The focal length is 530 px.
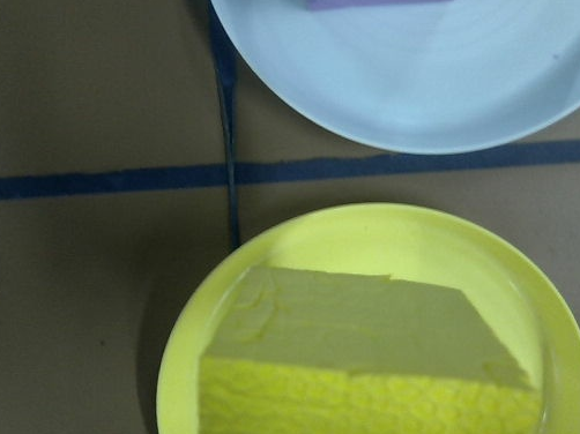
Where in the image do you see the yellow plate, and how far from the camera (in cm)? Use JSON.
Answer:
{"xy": [557, 345], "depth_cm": 23.2}

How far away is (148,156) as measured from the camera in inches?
9.23

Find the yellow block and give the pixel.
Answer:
(365, 396)

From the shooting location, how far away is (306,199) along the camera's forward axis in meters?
0.234

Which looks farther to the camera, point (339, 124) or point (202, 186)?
point (202, 186)

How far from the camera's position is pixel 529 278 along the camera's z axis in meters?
0.225

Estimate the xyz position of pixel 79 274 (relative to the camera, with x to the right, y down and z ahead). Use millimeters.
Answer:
(-96, 26, 246)

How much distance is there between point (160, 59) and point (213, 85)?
0.98 inches

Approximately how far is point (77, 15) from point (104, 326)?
13.7cm

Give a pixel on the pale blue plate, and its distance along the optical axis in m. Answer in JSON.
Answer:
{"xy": [424, 79], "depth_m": 0.218}

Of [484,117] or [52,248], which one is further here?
[52,248]

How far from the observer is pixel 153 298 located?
246 millimetres

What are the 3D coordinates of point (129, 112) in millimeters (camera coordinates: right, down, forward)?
(-69, -45, 232)

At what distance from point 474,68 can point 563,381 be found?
5.60 inches

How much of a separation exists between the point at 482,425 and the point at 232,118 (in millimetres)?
168

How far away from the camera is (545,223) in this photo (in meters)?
0.231

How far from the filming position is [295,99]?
21.0 centimetres

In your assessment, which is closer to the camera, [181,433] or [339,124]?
[339,124]

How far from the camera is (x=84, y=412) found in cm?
25.8

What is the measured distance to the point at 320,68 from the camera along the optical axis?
218mm
